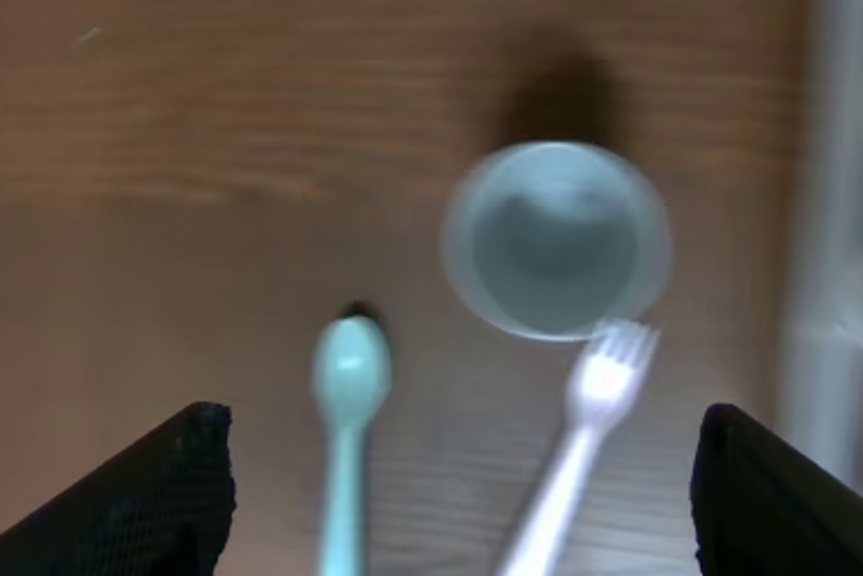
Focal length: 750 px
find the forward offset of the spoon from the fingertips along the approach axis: 225 mm.
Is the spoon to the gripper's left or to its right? Left.
